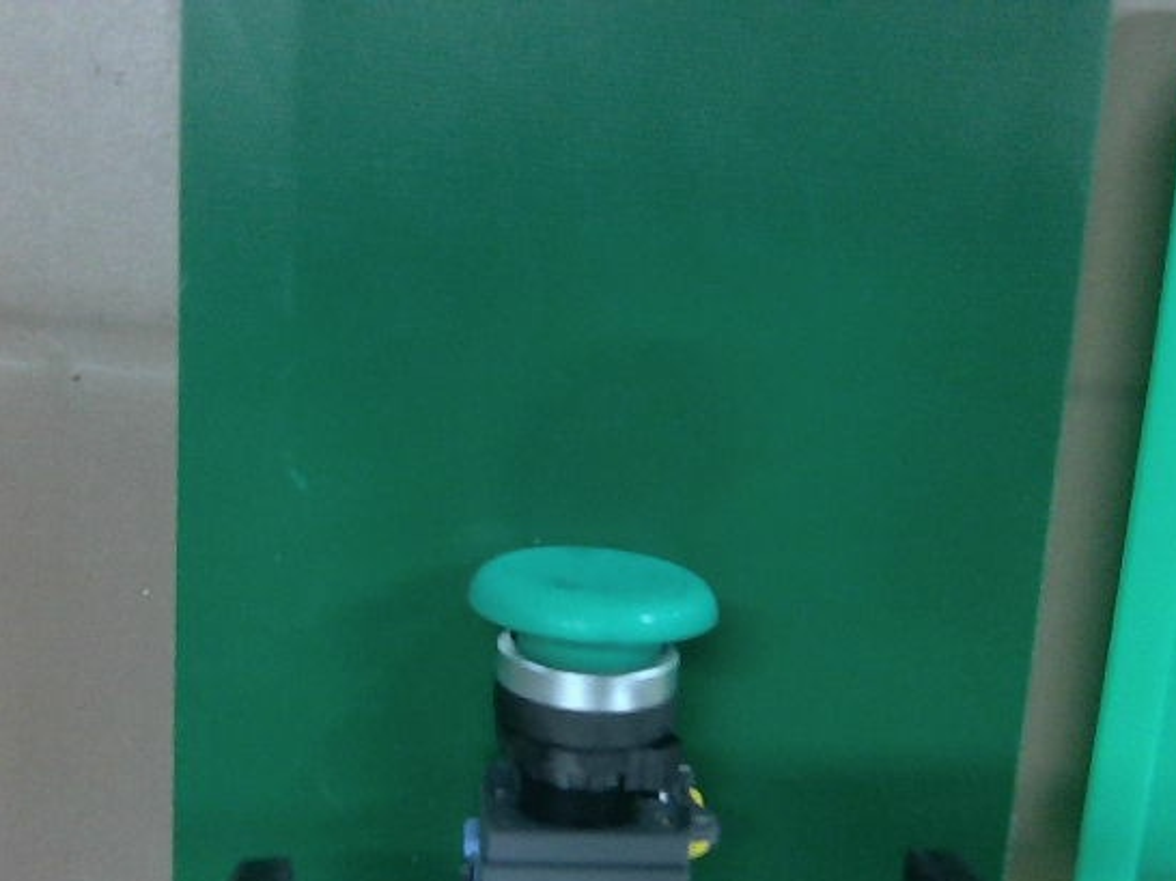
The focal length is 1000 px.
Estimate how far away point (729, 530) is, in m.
0.167
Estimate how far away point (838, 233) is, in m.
0.160
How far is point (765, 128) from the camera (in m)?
0.158
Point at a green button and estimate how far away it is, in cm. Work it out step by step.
Pixel: (584, 608)
Edges: (477, 610), (716, 610)
Apparent size = 716 - 477 = 239 px
Physical size ≈ 3.8 cm
Depth = focal length * physical size / apparent size = 1000 * 3.8 / 239 = 15.9 cm
